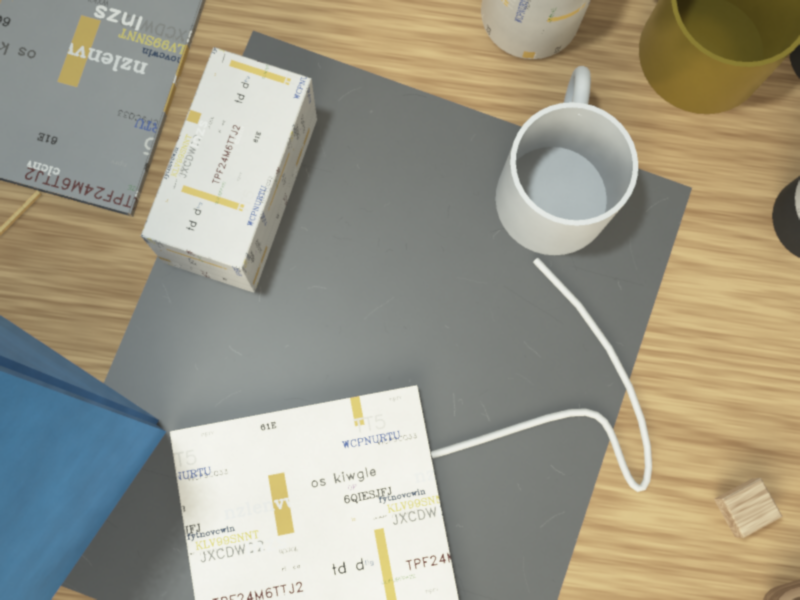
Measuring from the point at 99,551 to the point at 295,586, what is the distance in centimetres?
12.4

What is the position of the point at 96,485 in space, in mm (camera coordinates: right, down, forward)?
(-168, 103, 598)

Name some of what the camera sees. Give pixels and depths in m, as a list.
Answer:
- mug (566, 174): 0.718 m
- block (748, 507): 0.667 m

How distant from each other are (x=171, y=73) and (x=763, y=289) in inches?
16.44

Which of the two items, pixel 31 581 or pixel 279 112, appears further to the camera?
pixel 279 112

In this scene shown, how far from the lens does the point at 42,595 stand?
0.63 meters

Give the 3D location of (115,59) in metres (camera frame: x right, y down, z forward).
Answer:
(-0.190, -0.160, 0.719)

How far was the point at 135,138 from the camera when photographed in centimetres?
71.0

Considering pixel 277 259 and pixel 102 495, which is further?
pixel 277 259

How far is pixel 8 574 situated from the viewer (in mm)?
539

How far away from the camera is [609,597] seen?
0.67 meters

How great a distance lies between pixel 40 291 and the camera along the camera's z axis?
69.8 cm

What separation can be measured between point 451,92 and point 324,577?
0.33 meters

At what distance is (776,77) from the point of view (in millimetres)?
740

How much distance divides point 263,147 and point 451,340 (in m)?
0.17

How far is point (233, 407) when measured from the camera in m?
0.69

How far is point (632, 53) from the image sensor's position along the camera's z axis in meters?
0.74

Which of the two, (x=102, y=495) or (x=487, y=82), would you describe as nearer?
(x=102, y=495)
